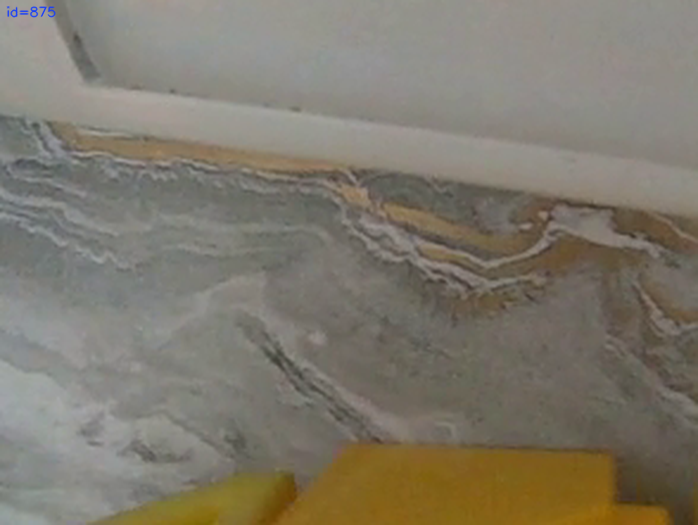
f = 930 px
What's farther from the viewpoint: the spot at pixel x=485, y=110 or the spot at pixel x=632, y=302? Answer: the spot at pixel x=632, y=302
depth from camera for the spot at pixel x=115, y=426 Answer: approximately 11.2 cm
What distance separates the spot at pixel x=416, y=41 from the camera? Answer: approximately 5.9 cm
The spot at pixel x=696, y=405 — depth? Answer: approximately 9.4 cm
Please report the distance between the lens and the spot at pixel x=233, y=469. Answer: approximately 10.8 cm
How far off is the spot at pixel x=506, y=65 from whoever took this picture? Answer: approximately 5.8 cm
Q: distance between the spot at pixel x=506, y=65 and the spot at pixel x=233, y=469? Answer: approximately 6.5 cm
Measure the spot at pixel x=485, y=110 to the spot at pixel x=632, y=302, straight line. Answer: approximately 4.2 cm
